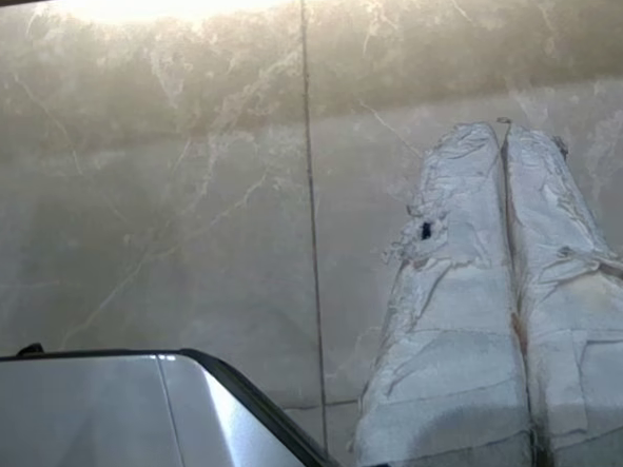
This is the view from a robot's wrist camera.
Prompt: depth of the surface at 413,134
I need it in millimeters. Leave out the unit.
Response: 764

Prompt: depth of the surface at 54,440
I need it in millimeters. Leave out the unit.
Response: 518

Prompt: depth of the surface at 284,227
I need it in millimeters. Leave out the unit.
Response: 772

